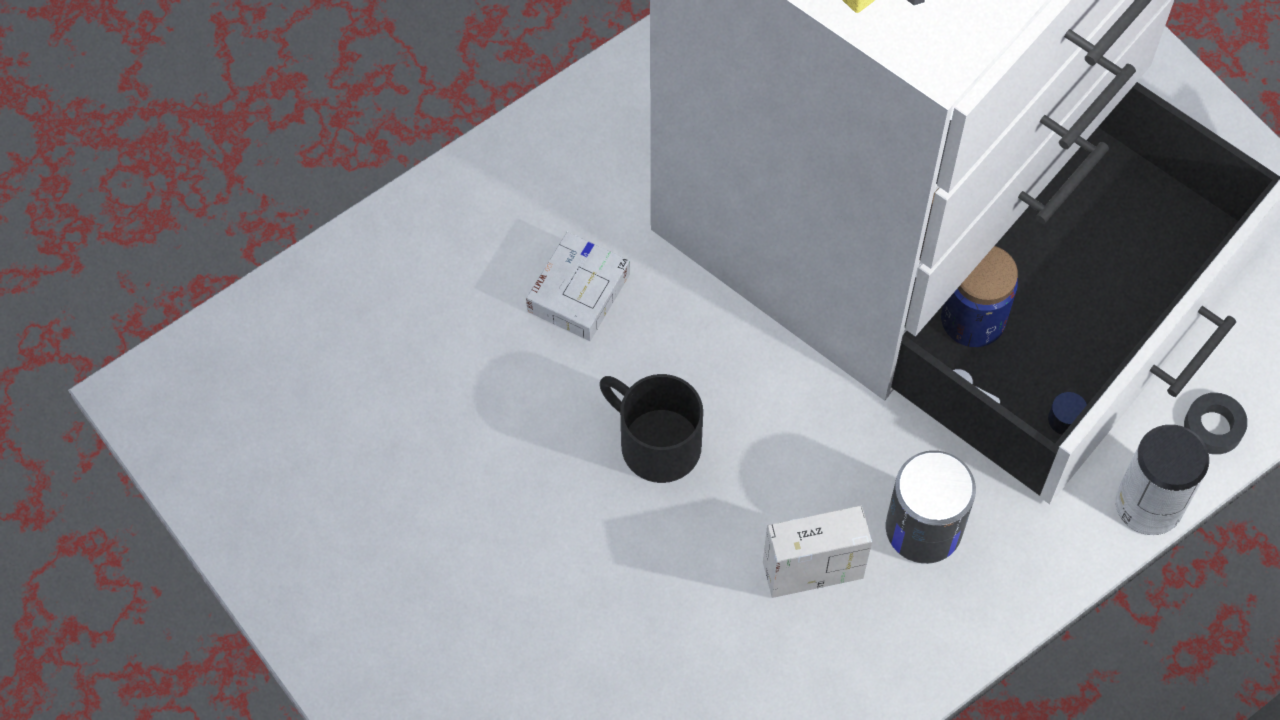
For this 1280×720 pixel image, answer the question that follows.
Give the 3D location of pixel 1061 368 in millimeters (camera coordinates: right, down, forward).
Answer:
(416, 8, 2328)

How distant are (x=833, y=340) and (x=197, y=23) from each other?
166.0 centimetres

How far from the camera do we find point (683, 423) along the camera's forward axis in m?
2.31

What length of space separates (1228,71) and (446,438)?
1.75 metres

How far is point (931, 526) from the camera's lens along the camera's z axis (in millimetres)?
2160

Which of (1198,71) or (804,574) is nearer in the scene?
(804,574)

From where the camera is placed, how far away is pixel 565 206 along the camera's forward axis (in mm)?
2419

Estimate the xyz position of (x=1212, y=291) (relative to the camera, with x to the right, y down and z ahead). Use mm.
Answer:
(554, -66, 2283)

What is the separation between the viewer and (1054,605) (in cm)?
223.4

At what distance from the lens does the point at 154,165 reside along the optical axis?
3520mm

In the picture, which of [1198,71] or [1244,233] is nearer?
[1244,233]

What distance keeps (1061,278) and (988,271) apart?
148mm

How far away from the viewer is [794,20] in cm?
188.7

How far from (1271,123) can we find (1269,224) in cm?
127.4

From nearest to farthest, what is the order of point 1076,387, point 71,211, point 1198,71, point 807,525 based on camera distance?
1. point 807,525
2. point 1076,387
3. point 1198,71
4. point 71,211

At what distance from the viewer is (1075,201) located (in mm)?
2407

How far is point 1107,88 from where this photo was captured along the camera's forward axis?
2.07 metres
